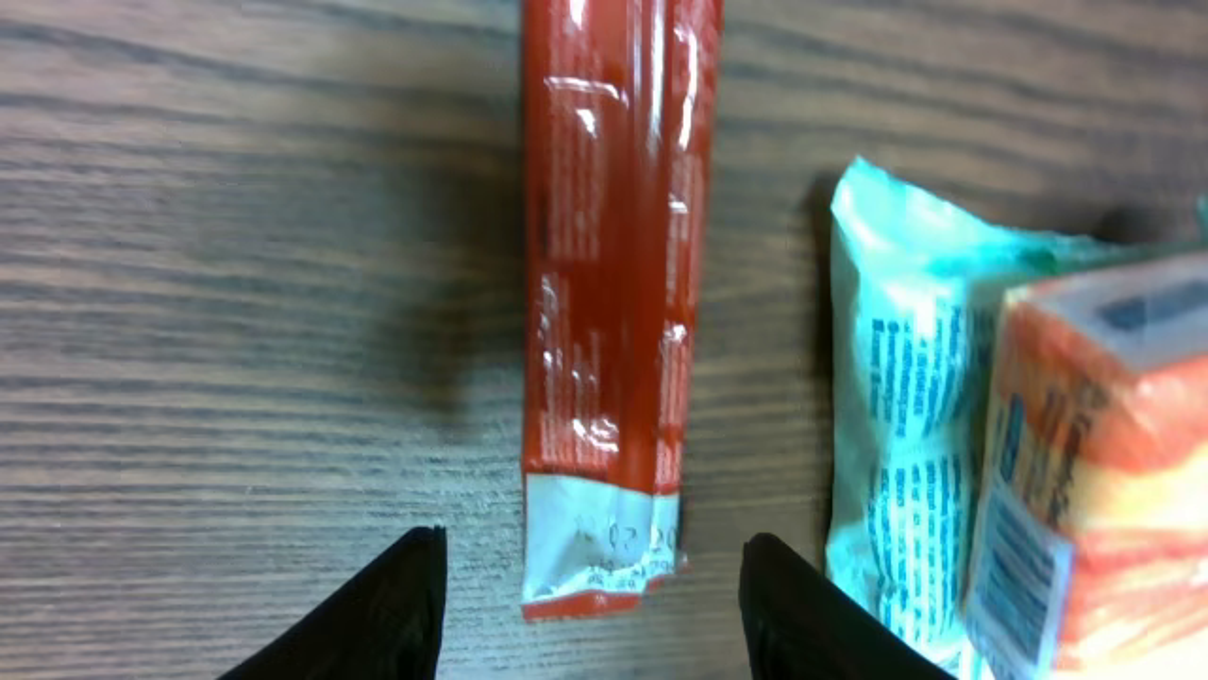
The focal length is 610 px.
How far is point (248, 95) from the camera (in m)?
0.092
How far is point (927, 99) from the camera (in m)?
0.104
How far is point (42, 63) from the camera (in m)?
0.087
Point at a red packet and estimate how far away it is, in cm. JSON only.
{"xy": [618, 53], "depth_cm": 8.7}
